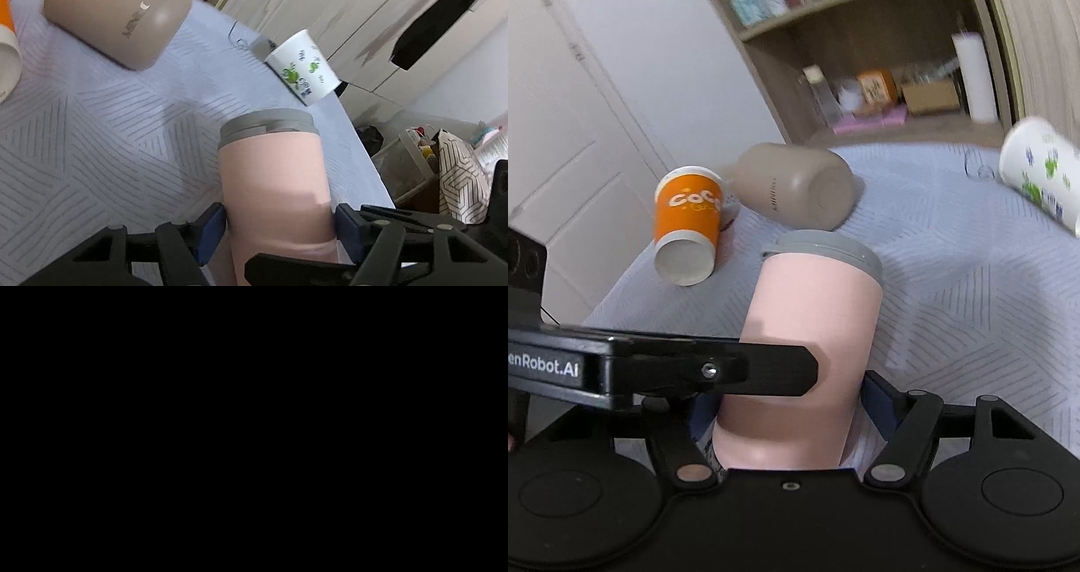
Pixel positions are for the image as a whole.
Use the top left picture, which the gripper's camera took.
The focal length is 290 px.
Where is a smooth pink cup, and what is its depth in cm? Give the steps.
Location: (275, 182)
Endpoints: (223, 204), (328, 186)
Apparent size = sqrt((328 - 223)^2 + (204 - 186)^2) = 107 px
Actual size: about 5.4 cm
Depth = focal length * actual size / apparent size = 290 * 5.4 / 107 = 14.6 cm
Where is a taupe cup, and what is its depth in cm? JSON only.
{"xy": [119, 7], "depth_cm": 15.4}
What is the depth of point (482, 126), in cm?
96.3
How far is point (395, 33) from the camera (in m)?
0.82
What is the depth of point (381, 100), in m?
1.22
